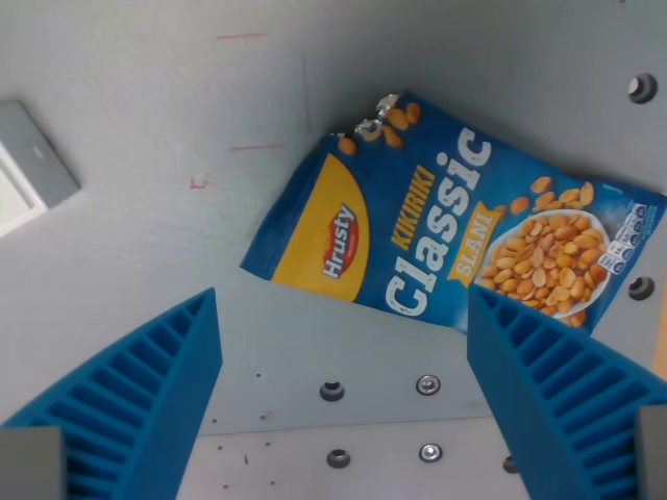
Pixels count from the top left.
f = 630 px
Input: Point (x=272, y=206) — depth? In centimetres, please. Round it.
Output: Around 38 cm
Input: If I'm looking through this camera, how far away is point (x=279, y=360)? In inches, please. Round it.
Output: Around 18 in
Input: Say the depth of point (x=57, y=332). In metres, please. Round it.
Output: Around 0.44 m
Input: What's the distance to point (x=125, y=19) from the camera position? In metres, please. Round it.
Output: Around 0.36 m
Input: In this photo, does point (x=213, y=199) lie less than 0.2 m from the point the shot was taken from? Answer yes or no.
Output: No
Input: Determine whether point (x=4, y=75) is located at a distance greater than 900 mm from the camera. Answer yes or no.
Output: No
